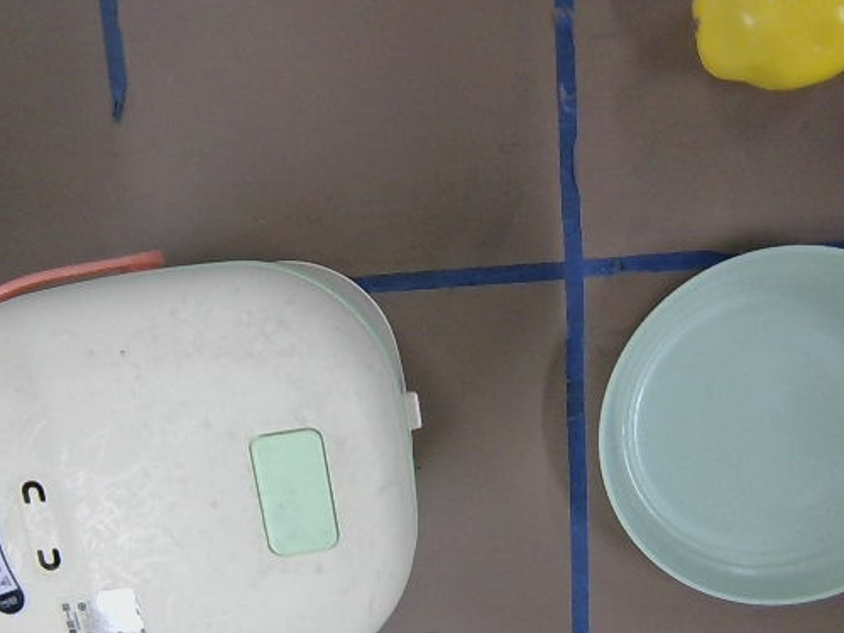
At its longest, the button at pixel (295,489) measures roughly 4.5 cm.
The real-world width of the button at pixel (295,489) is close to 2.7 cm.
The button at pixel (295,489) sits 27.8 cm from the camera.
